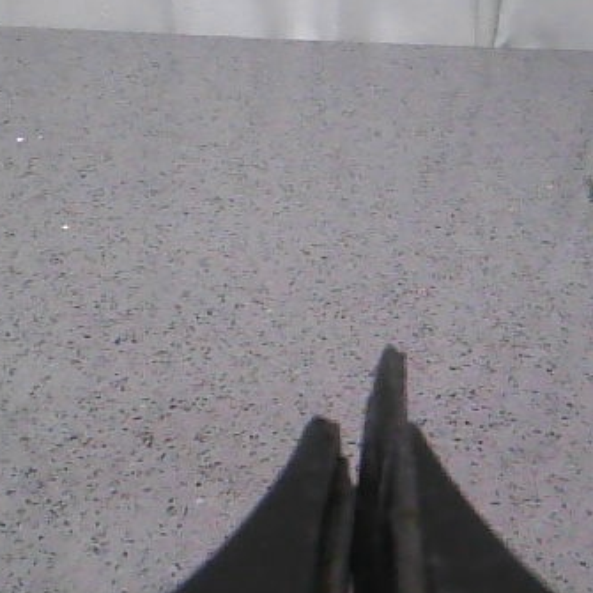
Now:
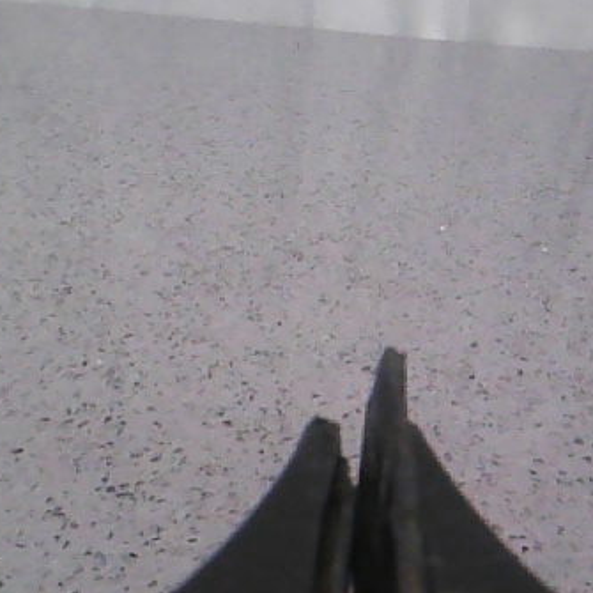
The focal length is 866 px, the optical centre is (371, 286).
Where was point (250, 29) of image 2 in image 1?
[105, 40]
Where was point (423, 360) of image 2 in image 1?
hidden
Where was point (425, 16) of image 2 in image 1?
[293, 17]
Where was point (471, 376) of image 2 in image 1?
out of view
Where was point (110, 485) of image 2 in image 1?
out of view
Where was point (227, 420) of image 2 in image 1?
out of view
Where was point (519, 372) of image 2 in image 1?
hidden
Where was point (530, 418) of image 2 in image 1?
out of view
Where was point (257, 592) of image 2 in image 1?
on the gripper
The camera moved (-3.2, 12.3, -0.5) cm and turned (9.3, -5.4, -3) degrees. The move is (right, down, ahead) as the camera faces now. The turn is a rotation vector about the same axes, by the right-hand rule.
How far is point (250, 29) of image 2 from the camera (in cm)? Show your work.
In image 1: (105, 40)
Lens distortion: small
With the camera's turn undone = (105, 40) rotated by (-9.3, 5.4, 3) degrees = (208, 180)
Disparity in y = 180 - 29 = 151 px
Pixels from centre = 180 - 286 = -106 px
Depth = (focal length * move down - pixels from centre * move ahead) / disparity = (866 * 12.3 - (-106) * (-0.5)) / 151 = (10651.8 - 53) / 151 = 10598.8 / 151 = 70.2 cm
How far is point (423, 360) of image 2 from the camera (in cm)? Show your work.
In image 1: hidden, so can't triangulate
Estimated depth ~ 28.1 cm
